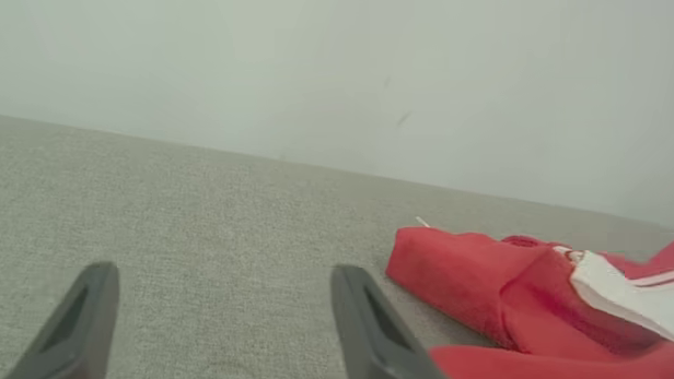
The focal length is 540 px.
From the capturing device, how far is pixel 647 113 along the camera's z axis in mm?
718

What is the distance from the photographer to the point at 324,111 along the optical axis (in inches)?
24.83

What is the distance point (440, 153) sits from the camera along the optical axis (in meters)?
0.685

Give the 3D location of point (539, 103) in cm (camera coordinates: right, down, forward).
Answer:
(22.2, -9.4, 68.3)

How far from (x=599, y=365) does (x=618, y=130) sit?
0.564m

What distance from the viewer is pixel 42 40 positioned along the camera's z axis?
20.70 inches

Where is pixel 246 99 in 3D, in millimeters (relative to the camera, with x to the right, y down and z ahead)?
(-101, -101, 605)

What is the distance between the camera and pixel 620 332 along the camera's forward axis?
0.282m

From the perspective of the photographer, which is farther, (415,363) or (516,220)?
(516,220)

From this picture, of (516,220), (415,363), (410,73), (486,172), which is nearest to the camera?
(415,363)

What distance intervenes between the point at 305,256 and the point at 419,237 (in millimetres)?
61

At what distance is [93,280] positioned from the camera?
9.0 cm

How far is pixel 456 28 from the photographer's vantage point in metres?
0.624

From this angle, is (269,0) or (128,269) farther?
(269,0)

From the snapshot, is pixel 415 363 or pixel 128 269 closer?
pixel 415 363

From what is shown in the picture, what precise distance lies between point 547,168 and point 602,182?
0.260ft

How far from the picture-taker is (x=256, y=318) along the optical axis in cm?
24.3

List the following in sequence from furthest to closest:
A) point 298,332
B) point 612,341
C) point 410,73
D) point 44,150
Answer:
1. point 410,73
2. point 44,150
3. point 612,341
4. point 298,332

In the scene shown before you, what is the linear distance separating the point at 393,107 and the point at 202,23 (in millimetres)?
232

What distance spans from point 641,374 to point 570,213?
28.9 cm

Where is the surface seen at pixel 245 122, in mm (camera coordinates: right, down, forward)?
(-104, -77, 615)

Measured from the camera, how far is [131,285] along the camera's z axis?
238 millimetres

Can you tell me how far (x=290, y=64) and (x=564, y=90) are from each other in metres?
0.311
